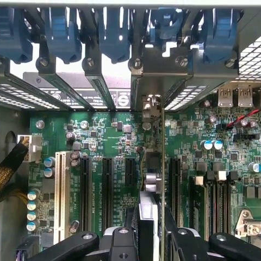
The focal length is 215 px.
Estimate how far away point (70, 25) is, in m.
0.08
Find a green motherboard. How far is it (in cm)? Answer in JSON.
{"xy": [121, 136], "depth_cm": 20.3}
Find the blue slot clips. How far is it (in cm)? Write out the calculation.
Location: (115, 32)
Opposite edges: (98, 34), (128, 34)
Apparent size = 128 - 98 = 30 px
Actual size ~ 1.1 cm
Distance from the camera = focal length * actual size / apparent size = 215 * 1.1 / 30 = 7.9 cm
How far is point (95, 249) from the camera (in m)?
0.09
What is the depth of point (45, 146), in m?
0.20
